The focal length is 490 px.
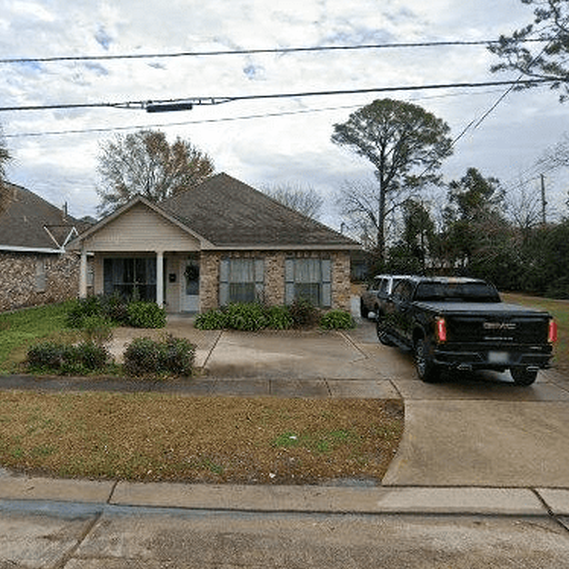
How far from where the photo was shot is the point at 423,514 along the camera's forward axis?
4.45 m

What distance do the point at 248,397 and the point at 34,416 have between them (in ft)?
9.92

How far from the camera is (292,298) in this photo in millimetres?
16872

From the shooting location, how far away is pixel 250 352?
11.4 meters

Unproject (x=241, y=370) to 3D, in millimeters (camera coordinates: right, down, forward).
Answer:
(-874, 1629, 9436)

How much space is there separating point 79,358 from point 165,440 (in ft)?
13.4

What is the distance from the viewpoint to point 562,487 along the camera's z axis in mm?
4982

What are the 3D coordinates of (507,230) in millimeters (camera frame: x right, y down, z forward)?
(15153, -3817, 35927)

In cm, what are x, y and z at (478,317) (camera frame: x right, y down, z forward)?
(292, 48, 798)

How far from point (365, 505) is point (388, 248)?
34947mm

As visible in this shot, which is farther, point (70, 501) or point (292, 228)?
point (292, 228)

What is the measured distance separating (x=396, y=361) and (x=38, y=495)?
7857mm

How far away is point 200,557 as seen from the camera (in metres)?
3.54

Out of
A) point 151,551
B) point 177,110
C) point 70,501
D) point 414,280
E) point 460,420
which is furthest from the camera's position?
point 414,280

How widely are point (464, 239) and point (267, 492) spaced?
1395 inches

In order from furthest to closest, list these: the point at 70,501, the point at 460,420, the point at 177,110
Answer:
1. the point at 177,110
2. the point at 460,420
3. the point at 70,501

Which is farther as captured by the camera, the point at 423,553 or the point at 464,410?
the point at 464,410

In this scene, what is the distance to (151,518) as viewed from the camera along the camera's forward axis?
4.11m

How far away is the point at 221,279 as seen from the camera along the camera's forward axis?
54.8 ft

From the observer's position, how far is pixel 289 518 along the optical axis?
4.28 m

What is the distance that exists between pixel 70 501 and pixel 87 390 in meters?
3.65

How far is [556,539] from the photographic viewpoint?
4.15 metres
